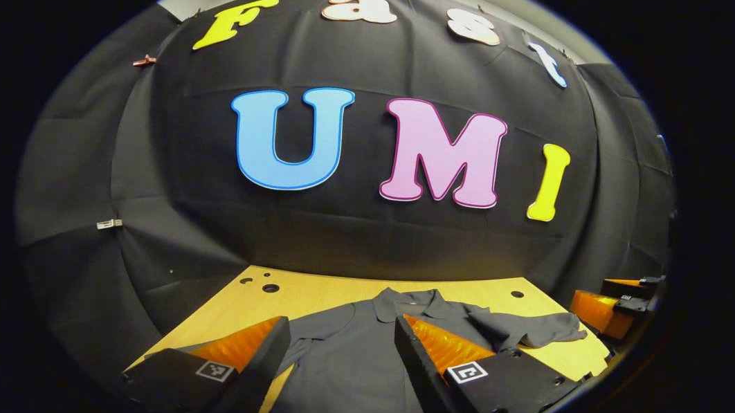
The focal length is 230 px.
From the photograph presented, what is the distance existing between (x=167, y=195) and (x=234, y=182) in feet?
1.000

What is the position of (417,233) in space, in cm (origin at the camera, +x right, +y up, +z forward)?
(15.0, -8.9, 64.1)

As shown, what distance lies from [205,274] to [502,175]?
1.063m

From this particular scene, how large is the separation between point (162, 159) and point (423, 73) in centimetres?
87.9

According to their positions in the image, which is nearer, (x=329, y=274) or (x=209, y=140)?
(x=209, y=140)

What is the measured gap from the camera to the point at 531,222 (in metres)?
0.625

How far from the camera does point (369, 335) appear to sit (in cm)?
42.6

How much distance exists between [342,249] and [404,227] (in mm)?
204

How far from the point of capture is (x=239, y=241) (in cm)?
64.4

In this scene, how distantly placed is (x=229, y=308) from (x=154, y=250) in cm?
40.0

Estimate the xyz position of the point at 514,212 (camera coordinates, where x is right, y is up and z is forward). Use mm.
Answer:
(482, -10, 609)

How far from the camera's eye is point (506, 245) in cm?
65.2

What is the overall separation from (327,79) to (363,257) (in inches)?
23.55

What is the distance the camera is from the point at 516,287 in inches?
25.52

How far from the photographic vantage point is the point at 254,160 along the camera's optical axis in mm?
539

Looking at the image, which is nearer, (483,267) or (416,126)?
(416,126)

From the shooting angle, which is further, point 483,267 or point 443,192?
point 483,267

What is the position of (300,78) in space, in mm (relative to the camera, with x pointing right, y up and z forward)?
(-167, 395, 483)

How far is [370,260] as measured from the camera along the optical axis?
67.8 cm

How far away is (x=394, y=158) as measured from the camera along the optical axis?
56.1cm

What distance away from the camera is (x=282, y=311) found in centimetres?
46.7
